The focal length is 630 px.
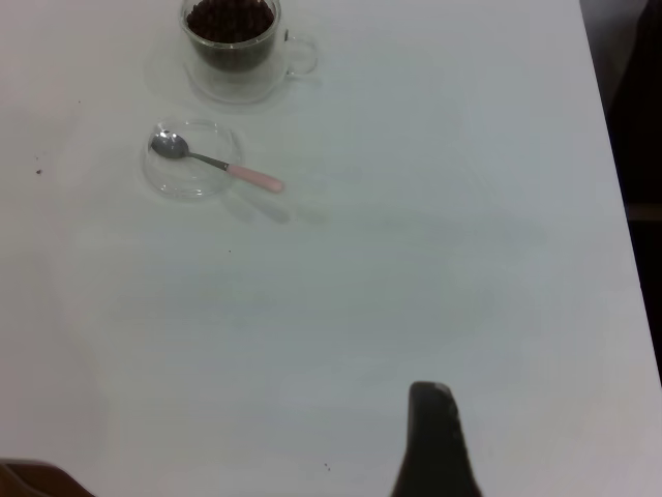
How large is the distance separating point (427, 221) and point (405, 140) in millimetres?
84

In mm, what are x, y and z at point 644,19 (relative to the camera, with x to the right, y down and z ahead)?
(425, -313, 845)

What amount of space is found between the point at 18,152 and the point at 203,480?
319 mm

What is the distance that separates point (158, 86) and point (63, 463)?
1.090ft

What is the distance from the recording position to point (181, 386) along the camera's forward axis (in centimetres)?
45.4

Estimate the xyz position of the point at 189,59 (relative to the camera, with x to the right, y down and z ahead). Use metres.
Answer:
(-0.126, -0.182, 0.590)

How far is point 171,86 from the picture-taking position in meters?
0.58

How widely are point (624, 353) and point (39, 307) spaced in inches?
17.35

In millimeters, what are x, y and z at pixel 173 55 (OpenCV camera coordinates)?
(-144, -188, 598)

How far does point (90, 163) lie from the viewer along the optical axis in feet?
1.77

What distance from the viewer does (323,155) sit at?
1.811 feet

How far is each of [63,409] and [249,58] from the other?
0.32 meters

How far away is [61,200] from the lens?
52.0 centimetres

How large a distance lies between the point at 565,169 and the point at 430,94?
0.14 meters

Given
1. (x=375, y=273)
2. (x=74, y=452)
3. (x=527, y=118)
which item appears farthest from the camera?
(x=527, y=118)

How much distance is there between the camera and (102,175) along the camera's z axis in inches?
20.98

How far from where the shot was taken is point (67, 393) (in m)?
0.45

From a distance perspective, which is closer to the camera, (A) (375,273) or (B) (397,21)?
(A) (375,273)

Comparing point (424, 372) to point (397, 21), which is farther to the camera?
point (397, 21)

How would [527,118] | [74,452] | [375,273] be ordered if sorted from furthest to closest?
[527,118] → [375,273] → [74,452]

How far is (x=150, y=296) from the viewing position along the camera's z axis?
1.593 ft

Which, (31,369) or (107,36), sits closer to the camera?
(31,369)

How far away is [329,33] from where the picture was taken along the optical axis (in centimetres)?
61.9
